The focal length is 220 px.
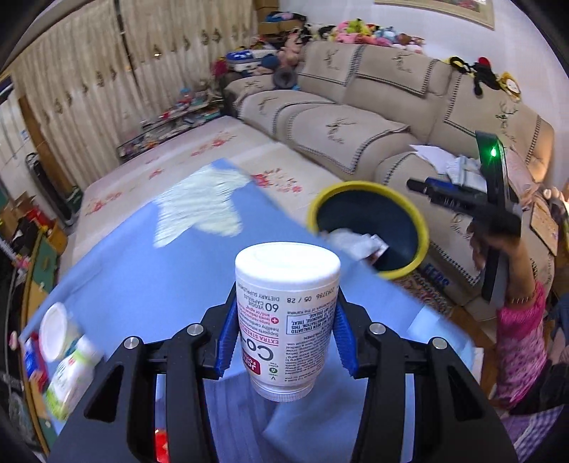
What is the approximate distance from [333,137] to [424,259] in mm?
774

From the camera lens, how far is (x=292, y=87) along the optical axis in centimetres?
173.7

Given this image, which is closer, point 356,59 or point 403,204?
point 403,204

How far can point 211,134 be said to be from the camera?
5.883 ft

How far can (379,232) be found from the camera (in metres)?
0.499

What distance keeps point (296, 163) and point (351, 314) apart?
1.345 meters

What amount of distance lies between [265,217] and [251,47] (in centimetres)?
262.5

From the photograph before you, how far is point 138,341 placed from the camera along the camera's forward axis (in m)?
0.061

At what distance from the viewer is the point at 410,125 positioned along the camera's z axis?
108.3 cm

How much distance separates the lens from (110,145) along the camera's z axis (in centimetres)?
175.2

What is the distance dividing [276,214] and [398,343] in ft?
0.924

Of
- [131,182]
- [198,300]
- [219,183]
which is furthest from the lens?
[131,182]

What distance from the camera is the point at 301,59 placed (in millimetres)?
1623

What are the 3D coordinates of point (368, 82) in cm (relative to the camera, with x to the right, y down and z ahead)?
(62.1, -110.3, 121.0)

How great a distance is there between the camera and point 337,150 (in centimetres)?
106.0

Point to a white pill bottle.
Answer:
(286,313)

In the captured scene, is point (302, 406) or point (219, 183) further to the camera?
point (219, 183)

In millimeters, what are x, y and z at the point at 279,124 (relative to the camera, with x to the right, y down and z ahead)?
(-18, -769, 1392)
